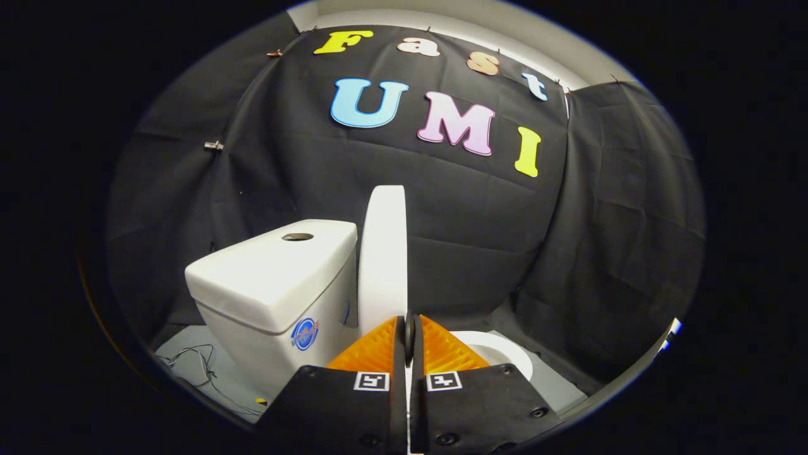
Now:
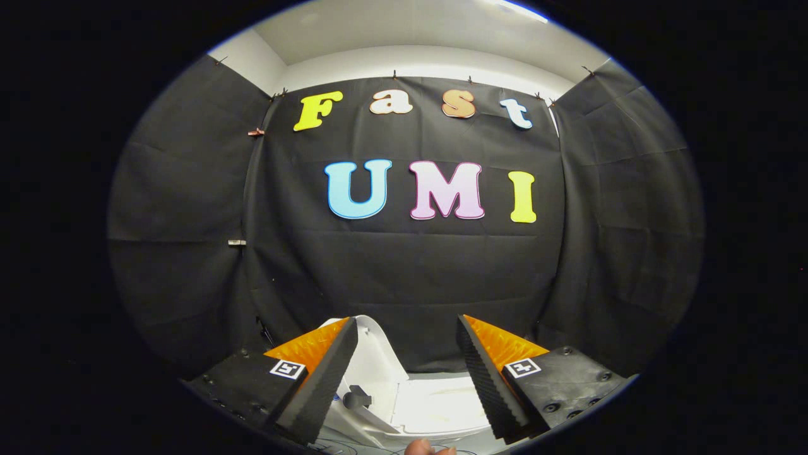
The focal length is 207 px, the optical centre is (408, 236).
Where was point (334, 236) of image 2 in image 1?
[327, 141]
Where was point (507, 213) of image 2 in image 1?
[512, 160]
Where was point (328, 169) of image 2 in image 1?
[340, 82]
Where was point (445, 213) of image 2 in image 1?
[453, 142]
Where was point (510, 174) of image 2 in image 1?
[520, 129]
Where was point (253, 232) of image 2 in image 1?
[234, 138]
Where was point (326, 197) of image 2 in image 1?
[329, 104]
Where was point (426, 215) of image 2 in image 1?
[433, 138]
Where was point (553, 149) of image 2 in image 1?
[562, 125]
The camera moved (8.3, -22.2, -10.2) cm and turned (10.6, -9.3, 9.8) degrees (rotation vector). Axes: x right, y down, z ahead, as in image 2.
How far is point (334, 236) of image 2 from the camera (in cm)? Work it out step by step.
Same point in image 1: (327, 141)
Lens distortion: too large to triangulate
Estimated depth ≈ 88.4 cm
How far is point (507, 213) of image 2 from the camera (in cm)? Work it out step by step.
Same point in image 1: (512, 160)
Lens distortion: too large to triangulate
Estimated depth ≈ 94.2 cm
